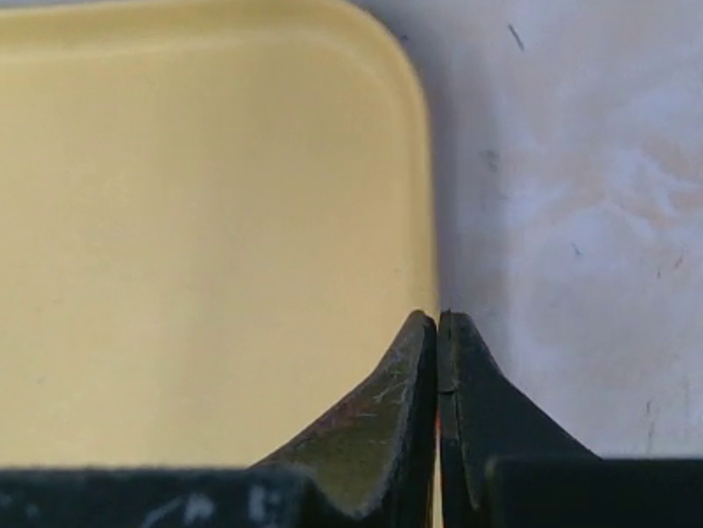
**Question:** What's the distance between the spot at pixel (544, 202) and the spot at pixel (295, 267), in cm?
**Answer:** 6.4 cm.

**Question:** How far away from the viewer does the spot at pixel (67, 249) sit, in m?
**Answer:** 0.204 m.

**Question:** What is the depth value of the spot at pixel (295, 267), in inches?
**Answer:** 7.6 in.

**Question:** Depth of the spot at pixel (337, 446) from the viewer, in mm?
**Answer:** 84 mm.

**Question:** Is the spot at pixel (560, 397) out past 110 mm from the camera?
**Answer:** Yes.

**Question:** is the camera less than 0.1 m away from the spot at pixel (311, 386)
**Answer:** No.

